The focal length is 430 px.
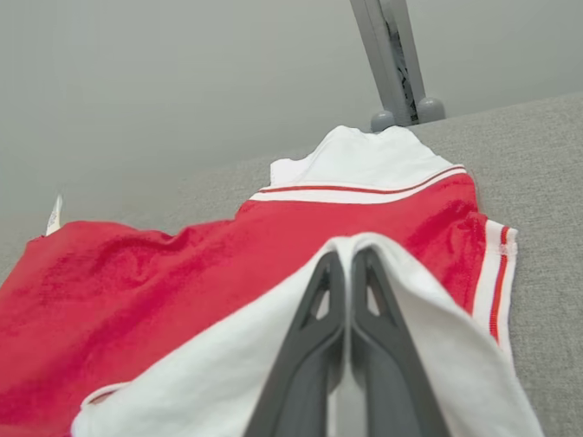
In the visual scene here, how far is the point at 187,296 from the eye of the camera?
27.7 cm

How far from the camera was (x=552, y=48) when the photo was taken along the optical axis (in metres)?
0.505

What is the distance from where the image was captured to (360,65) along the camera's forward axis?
58.8 centimetres

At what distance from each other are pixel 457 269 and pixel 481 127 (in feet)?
0.501

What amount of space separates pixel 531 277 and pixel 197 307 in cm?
18.7

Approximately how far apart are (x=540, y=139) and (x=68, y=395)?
0.339 metres

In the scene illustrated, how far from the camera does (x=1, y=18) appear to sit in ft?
2.123

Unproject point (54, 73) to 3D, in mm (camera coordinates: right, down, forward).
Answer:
(-374, -231, 701)

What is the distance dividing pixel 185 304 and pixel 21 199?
0.833 m

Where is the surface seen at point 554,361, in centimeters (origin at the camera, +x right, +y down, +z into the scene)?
(11.0, 6.1, 17.0)

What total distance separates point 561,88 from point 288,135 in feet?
1.357

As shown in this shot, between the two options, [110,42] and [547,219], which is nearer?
[547,219]

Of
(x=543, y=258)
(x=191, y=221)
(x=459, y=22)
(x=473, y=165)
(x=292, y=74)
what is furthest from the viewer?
(x=292, y=74)

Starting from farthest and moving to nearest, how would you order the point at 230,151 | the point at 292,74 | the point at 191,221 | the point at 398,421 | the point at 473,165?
1. the point at 230,151
2. the point at 292,74
3. the point at 191,221
4. the point at 473,165
5. the point at 398,421

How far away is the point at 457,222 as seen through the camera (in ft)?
0.770

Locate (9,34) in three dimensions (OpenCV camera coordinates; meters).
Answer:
(-0.424, -0.278, 0.663)

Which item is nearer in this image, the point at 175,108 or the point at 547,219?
the point at 547,219

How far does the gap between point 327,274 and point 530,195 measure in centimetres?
19.7

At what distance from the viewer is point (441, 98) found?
0.597 meters

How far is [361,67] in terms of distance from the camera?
1.933ft

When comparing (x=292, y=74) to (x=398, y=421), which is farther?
(x=292, y=74)

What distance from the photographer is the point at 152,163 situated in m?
0.803

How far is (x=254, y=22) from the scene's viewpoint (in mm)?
575
